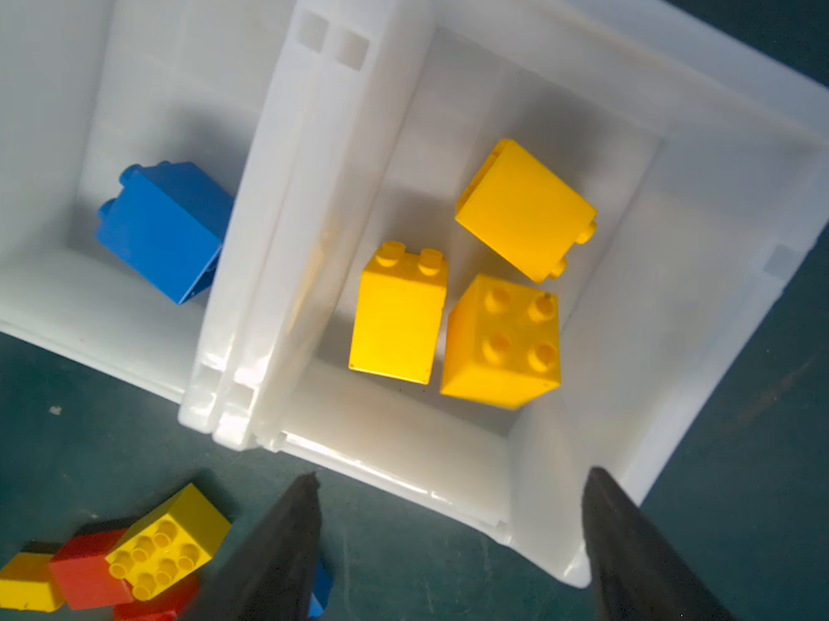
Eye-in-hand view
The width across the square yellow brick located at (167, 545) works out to 3 cm.
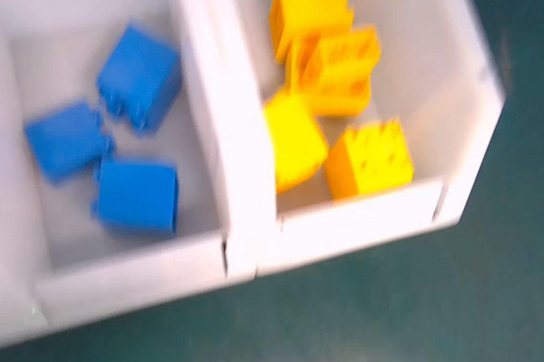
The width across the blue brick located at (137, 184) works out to 4 cm.
